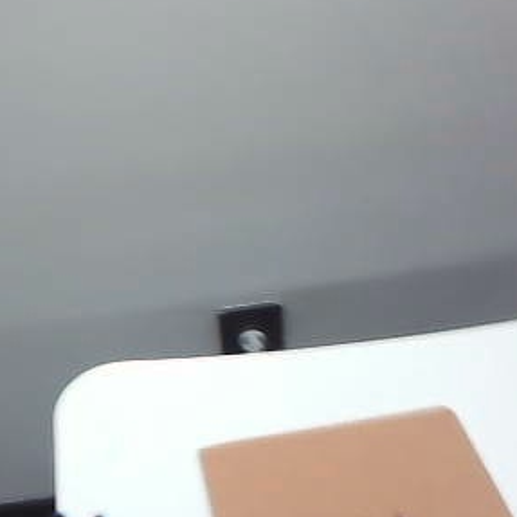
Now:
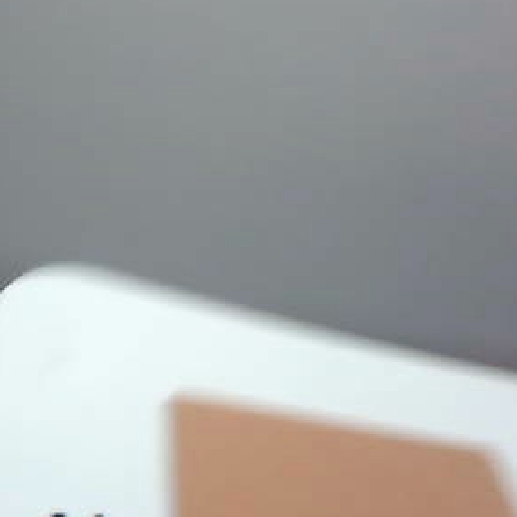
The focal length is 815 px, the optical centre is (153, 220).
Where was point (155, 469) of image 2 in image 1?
[201, 514]
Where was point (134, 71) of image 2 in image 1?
[115, 142]
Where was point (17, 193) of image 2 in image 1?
[58, 263]
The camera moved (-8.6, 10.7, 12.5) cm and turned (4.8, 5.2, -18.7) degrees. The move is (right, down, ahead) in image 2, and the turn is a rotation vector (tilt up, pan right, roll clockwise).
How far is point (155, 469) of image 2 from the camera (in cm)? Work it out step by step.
Same point in image 1: (201, 514)
Lens distortion: small
Corrected for the turn = (201, 514) rotated by (-4.8, -5.2, 18.7) degrees = (17, 582)
Shift in x = 17 - 155 = -138 px
Pixels from centre = 17 - 153 = -136 px
Depth = (focal length × move right - pixels from centre × move ahead) / shift = (815 × (-8.6) - (-136) × 12.5) / (-138) = (-7009 - (-1700)) / (-138) = -5309 / (-138) = 38.5 cm
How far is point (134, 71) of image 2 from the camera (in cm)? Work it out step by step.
Same point in image 1: (115, 142)
Lens distortion: small
Corrected for the turn = (115, 142) rotated by (-4.8, -5.2, 18.7) degrees = (58, 189)
Shift in y = 189 - 71 = 118 px
Pixels from centre = 189 - 220 = -31 px
Depth = (focal length × move down - pixels from centre × move ahead) / shift = (815 × 10.7 - (-31) × 12.5) / 118 = (8720.5 - (-387.5)) / 118 = 9108 / 118 = 77.2 cm
